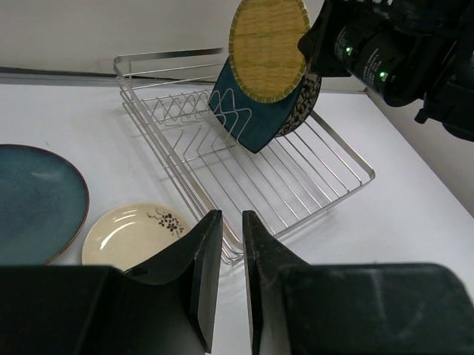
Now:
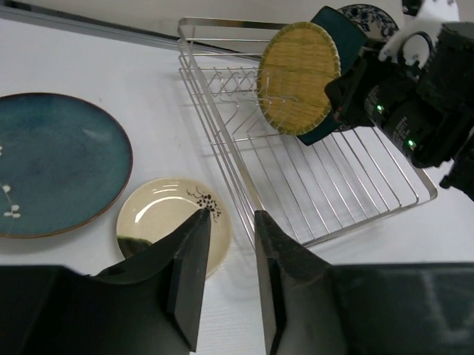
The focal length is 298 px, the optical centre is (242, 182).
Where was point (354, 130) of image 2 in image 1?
[295, 131]
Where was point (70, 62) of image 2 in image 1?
[10, 113]
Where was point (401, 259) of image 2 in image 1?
[359, 240]
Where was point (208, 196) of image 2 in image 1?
[169, 215]
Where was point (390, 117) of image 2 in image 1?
moved
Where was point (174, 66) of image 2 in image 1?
[118, 101]
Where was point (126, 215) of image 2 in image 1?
[90, 246]
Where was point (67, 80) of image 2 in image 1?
[9, 129]
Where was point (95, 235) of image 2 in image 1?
hidden
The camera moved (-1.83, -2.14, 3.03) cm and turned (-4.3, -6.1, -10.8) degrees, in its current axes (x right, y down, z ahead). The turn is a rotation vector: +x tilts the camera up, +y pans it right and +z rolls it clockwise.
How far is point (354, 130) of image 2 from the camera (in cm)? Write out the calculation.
In image 1: (295, 131)
Lens distortion: small
Without the rotation = (295, 131) rotated by (4.3, 6.1, 10.8) degrees = (341, 120)
Shift in x = 341 - 354 = -13 px
Pixels from centre = 341 - 242 = 99 px
Depth = (focal length * move right - pixels from centre * move ahead) / shift = (298 * (-1.83) - 99 * 3.03) / (-13) = (-545.34 - 299.97) / (-13) = -845.31 / (-13) = 65.0 cm
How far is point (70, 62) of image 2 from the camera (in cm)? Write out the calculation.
In image 1: (10, 113)
Lens distortion: small
Without the rotation = (10, 113) rotated by (4.3, 6.1, 10.8) degrees = (70, 57)
Shift in y = 57 - 62 = -5 px, too small to triangulate
Depth: about 48.4 cm
